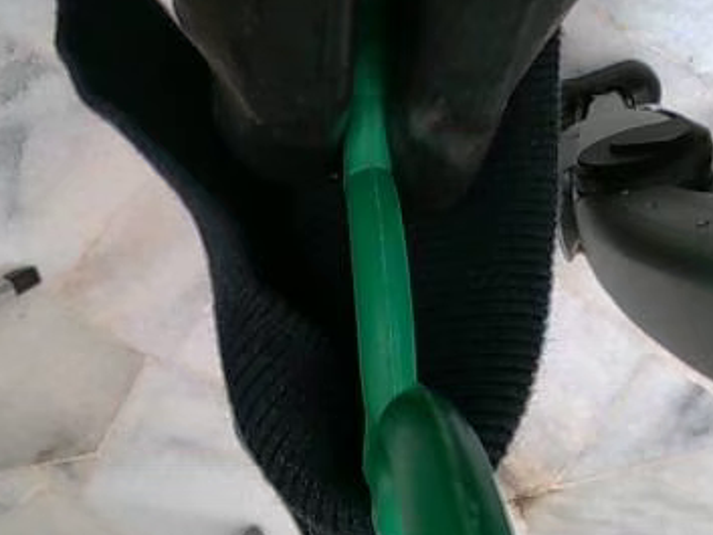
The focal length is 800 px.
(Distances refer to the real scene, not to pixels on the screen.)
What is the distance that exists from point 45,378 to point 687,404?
0.78 metres

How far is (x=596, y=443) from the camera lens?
1.00 meters

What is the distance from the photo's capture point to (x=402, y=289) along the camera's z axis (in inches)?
3.38

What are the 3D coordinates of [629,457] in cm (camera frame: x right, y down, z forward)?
(33.3, 23.3, 101.2)

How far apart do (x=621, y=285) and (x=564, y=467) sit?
663 mm

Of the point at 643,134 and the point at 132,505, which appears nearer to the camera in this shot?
the point at 643,134

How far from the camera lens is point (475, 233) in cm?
9.8

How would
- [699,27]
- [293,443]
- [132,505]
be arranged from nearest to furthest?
1. [293,443]
2. [699,27]
3. [132,505]

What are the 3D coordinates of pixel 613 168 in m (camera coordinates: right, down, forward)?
(0.141, -0.054, 0.451)

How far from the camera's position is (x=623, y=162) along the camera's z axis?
1.467 ft

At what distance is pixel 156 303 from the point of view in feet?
3.04

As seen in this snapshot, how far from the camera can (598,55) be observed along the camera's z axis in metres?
0.80

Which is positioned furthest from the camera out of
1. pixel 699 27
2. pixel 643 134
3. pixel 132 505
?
pixel 132 505

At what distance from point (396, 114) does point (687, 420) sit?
1.00 m

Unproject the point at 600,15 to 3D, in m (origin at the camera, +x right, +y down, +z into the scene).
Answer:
(0.236, -0.244, 0.783)

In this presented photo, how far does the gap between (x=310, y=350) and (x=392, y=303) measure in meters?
0.01

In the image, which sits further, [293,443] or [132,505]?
[132,505]

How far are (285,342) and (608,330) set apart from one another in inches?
35.26

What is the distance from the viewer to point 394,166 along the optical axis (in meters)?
0.09

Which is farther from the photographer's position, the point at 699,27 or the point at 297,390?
the point at 699,27

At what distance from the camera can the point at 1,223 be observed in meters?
0.89

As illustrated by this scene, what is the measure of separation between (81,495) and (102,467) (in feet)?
0.19

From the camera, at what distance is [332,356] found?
9.2cm
